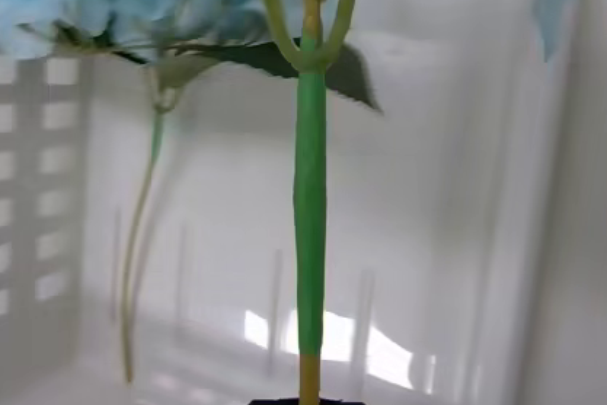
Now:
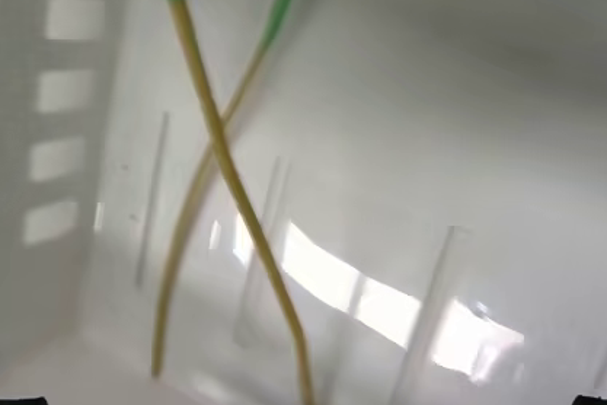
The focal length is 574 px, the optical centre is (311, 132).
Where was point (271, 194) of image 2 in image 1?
[182, 247]
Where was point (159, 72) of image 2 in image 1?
[111, 183]
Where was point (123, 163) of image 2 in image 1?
[95, 243]
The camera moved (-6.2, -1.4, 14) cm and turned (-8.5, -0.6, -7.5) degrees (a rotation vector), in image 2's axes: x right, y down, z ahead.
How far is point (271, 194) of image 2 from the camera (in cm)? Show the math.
Match in image 1: (182, 247)
Lens distortion: small
With the camera's turn undone = (182, 247) rotated by (8.5, 0.6, 7.5) degrees = (182, 143)
Parallax in x = 182 - 271 = -89 px
Pixels from centre = 182 - 311 = -129 px
Depth = (focal length · move right - pixels from centre · move ahead) / parallax = (574 · (-6.2) - (-129) · 14) / (-89) = (-3558.8 - (-1806)) / (-89) = -1752.8 / (-89) = 19.7 cm
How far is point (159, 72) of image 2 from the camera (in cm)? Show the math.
Match in image 1: (111, 183)
Lens distortion: small
With the camera's turn undone = (111, 183) rotated by (8.5, 0.6, 7.5) degrees = (118, 72)
Parallax in x = 118 - 159 = -41 px
Pixels from centre = 118 - 311 = -193 px
Depth = (focal length · move right - pixels from centre · move ahead) / parallax = (574 · (-6.2) - (-193) · 14) / (-41) = (-3558.8 - (-2702)) / (-41) = -856.8 / (-41) = 20.9 cm
